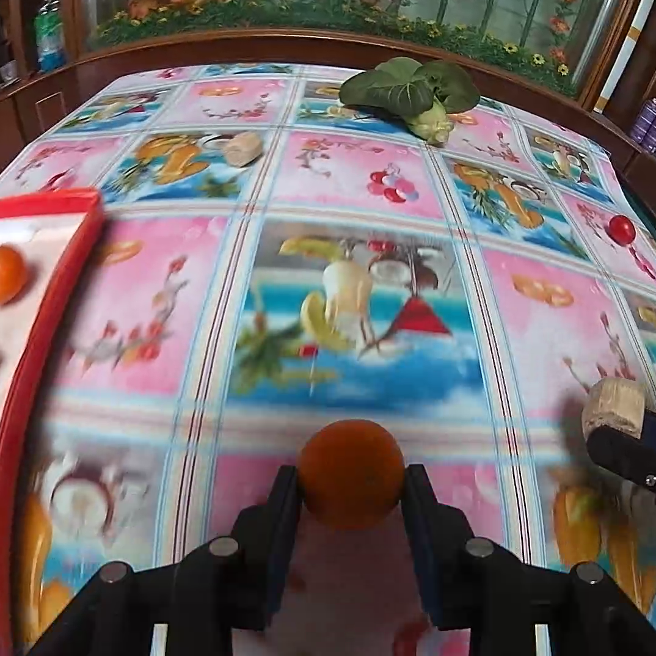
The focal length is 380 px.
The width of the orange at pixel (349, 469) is 31 mm.
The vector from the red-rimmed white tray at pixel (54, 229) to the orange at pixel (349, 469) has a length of 249 mm.
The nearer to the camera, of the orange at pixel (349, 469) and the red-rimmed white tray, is the orange.
